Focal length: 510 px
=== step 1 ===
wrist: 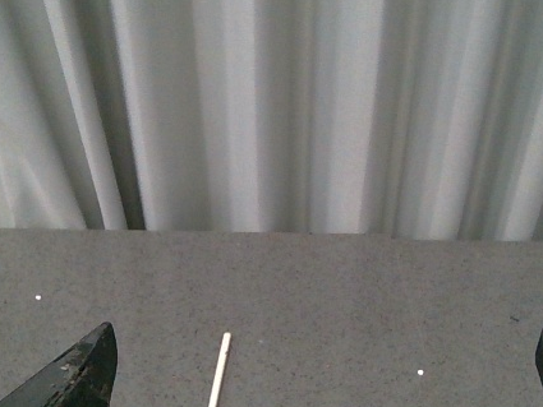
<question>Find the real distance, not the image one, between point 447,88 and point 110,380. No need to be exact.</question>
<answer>22 inches</answer>
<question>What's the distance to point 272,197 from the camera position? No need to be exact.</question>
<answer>27 inches</answer>
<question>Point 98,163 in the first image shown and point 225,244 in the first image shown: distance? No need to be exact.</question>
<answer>7 inches</answer>
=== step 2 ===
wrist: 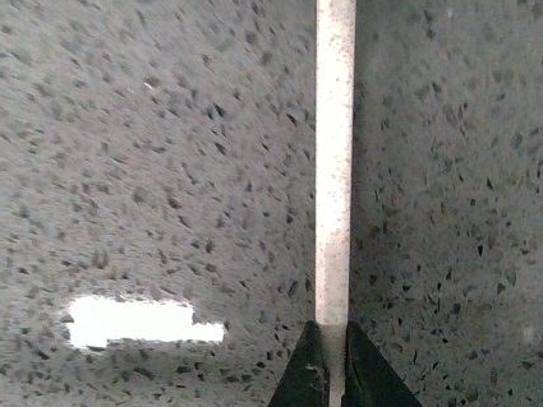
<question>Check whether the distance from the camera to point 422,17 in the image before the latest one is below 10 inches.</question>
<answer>no</answer>
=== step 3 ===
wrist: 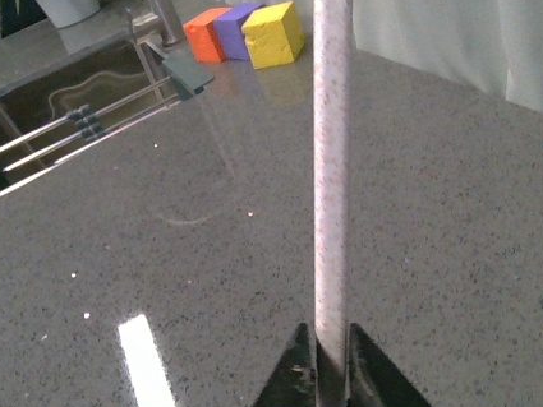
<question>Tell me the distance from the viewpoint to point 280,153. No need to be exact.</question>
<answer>20 inches</answer>
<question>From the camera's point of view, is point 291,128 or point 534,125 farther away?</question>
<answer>point 291,128</answer>
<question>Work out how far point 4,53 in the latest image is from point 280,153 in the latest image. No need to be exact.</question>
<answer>46 inches</answer>
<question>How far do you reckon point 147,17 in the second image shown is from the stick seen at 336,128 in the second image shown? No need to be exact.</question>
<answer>2 inches</answer>
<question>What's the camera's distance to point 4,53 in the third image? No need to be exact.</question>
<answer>53 inches</answer>
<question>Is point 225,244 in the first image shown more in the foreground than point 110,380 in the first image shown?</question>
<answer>no</answer>
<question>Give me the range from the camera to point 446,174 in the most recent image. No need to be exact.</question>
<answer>16 inches</answer>
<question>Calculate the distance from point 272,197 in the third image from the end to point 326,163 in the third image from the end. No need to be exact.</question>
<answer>3 inches</answer>
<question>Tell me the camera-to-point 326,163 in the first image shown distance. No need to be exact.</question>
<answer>26 inches</answer>
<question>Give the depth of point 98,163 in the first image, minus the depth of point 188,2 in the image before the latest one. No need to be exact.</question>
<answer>21 inches</answer>
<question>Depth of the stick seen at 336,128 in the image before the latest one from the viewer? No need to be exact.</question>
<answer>4 inches</answer>
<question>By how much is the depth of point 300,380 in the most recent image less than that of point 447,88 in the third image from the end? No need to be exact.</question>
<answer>20 inches</answer>
